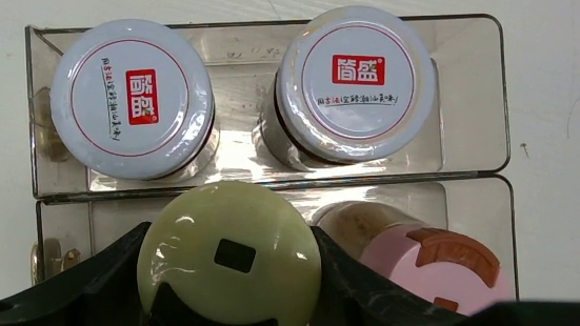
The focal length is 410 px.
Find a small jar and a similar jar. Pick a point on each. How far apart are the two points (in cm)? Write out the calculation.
Small jar: at (131, 92), depth: about 15.5 cm
Similar jar: at (446, 267), depth: about 14.9 cm
Difference across the image: about 13.3 cm
Depth difference = 15.5 - 14.9 = 0.6 cm
Total distance = sqrt(difference across the image^2 + depth difference^2) = sqrt(13.3^2 + 0.6^2) = 13.3 cm
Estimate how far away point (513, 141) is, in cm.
26.4
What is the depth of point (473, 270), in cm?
14.9
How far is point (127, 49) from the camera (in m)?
0.155
